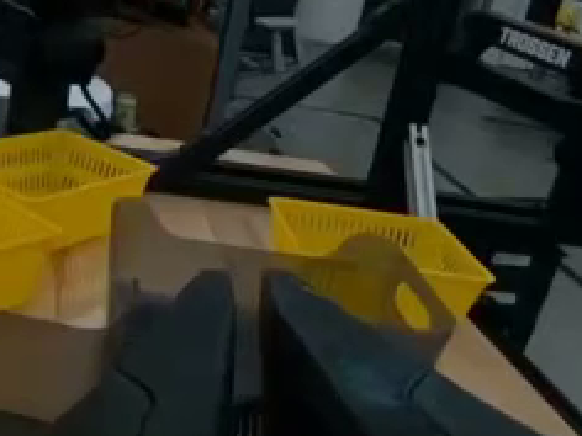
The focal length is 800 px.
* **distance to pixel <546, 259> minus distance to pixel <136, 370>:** 841 millimetres
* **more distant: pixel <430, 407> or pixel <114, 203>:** pixel <114, 203>
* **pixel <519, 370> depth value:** 612 millimetres
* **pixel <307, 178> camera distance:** 858 millimetres
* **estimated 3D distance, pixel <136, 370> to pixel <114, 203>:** 568 millimetres
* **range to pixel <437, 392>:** 75 millimetres
